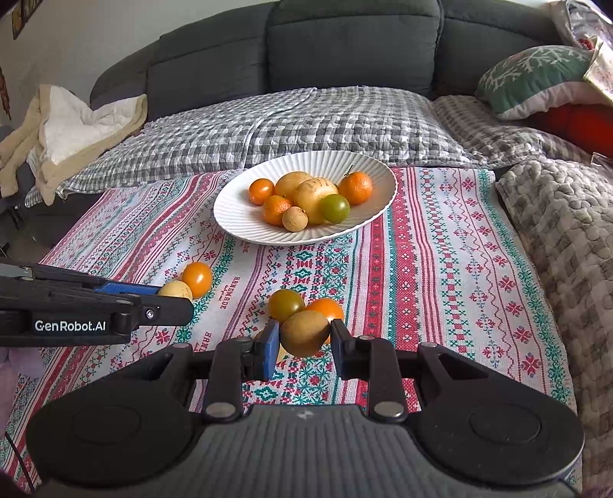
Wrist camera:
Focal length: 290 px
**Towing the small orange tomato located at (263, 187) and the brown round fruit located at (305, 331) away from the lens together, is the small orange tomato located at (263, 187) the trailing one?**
no

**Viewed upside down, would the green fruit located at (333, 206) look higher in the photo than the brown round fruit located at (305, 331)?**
no

